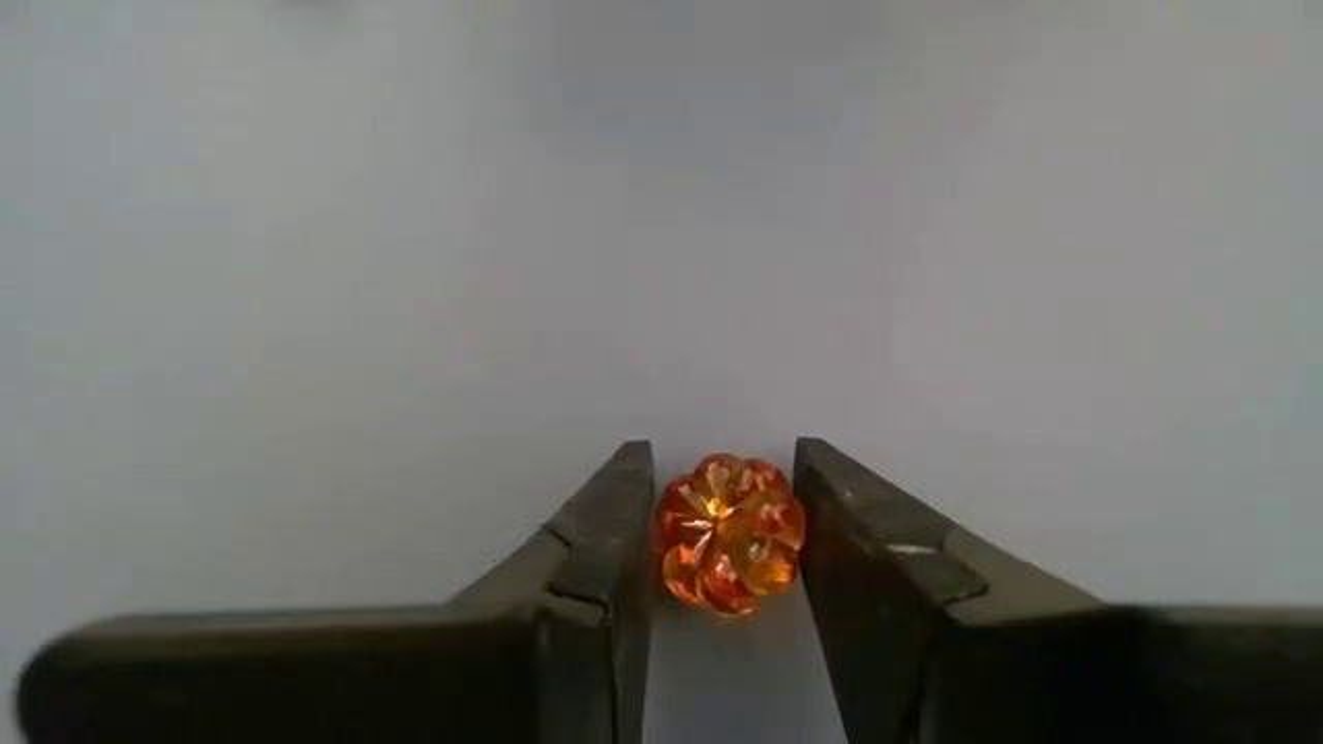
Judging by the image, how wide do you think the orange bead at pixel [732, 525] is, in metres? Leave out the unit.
0.019

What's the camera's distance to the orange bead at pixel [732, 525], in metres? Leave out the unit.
0.089

